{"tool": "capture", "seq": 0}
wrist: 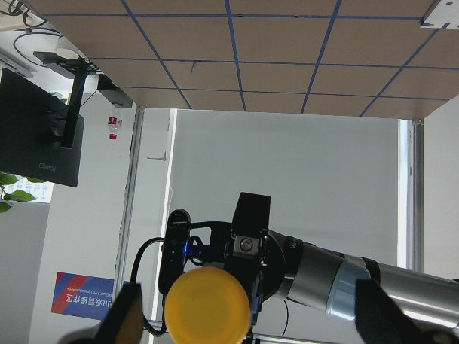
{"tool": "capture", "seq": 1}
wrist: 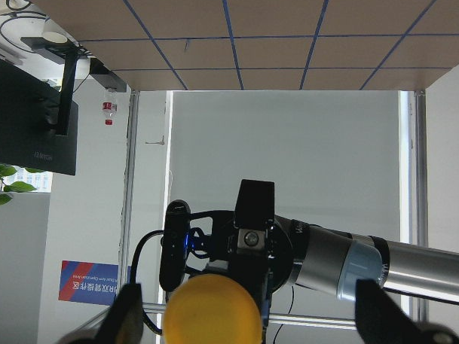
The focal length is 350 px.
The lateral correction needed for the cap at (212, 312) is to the left.
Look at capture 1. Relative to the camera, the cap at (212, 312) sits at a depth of 0.17 metres.
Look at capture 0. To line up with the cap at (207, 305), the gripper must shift left.
